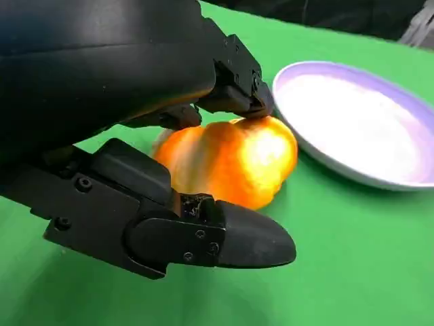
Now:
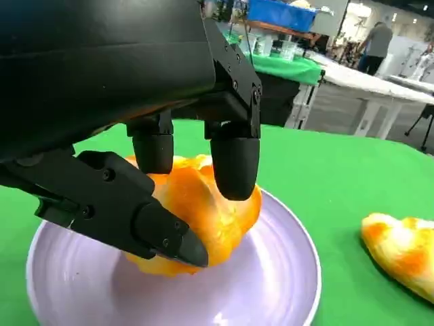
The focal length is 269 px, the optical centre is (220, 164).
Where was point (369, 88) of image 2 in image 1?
out of view
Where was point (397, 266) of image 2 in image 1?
out of view
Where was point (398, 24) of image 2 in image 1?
out of view
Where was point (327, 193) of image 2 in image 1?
out of view
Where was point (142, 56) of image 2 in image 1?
on the gripper
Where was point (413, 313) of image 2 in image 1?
out of view
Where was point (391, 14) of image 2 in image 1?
out of view
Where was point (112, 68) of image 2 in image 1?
on the gripper
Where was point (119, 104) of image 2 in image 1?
on the gripper
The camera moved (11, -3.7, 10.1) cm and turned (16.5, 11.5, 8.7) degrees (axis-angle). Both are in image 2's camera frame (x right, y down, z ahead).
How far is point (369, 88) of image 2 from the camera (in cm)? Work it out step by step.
Match in image 1: out of view, so can't triangulate
Depth ≈ 107.1 cm
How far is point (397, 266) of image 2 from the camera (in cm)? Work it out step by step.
Match in image 1: out of view, so can't triangulate
Depth ≈ 21.0 cm
